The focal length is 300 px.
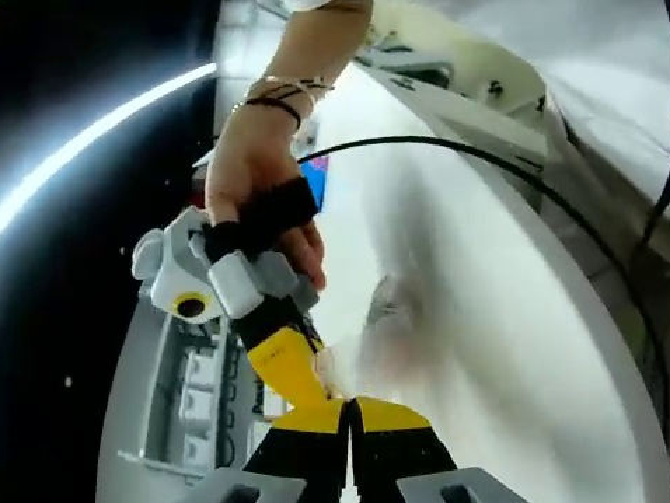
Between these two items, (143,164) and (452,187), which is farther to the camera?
(143,164)

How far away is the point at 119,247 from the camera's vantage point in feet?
9.436

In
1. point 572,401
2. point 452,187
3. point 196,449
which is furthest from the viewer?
point 196,449

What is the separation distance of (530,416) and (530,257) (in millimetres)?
74

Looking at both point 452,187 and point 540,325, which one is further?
point 452,187

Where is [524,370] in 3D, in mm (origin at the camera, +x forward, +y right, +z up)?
(108, 87, -53)

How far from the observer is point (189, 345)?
2.739m

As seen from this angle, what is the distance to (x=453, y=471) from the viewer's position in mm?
54

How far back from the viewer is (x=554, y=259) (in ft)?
0.346

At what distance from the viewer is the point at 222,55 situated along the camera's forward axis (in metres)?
3.863

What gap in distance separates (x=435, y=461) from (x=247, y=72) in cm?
529.5

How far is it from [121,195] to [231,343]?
2191 millimetres

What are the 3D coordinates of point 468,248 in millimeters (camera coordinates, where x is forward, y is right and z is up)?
(169, 81, 2)

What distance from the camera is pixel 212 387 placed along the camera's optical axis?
2.071 meters

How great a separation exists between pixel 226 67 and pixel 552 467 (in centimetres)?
544.0

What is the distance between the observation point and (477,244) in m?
0.161

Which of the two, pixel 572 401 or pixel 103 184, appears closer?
pixel 572 401

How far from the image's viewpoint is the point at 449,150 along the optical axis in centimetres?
20.1

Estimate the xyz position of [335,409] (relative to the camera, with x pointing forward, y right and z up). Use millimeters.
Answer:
(95, 0, -56)

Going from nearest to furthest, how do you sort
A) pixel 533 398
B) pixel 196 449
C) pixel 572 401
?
pixel 572 401
pixel 533 398
pixel 196 449

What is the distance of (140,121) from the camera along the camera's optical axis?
2872 mm

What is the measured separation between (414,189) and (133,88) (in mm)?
3733

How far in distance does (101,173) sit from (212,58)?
2837mm
